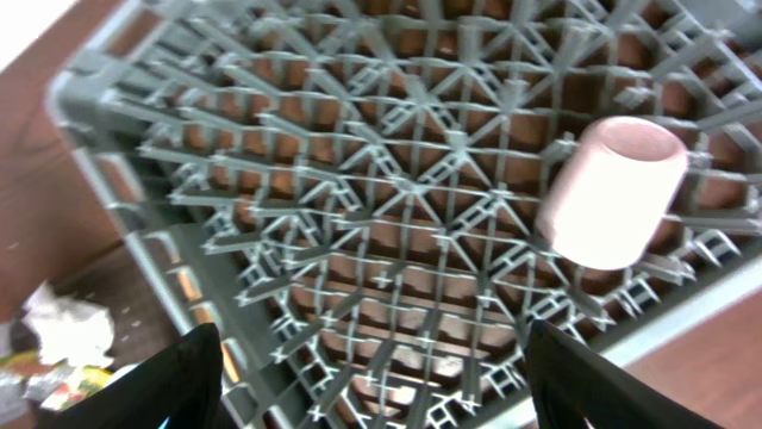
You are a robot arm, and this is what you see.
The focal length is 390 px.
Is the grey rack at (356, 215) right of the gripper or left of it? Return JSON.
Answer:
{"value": "left"}
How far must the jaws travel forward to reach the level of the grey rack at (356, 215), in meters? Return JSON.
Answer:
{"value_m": 0.261}
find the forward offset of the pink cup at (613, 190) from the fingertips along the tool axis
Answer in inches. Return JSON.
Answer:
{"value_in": 6.1}
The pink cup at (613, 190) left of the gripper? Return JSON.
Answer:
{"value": false}
